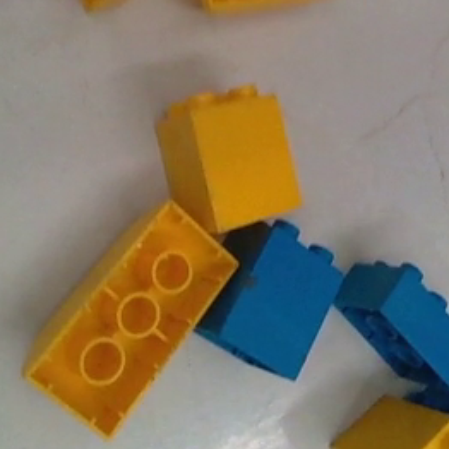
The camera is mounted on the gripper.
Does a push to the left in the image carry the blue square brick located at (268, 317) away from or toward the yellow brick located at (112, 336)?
toward
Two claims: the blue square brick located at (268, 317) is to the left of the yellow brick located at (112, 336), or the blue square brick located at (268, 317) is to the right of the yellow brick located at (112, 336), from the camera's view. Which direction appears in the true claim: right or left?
right
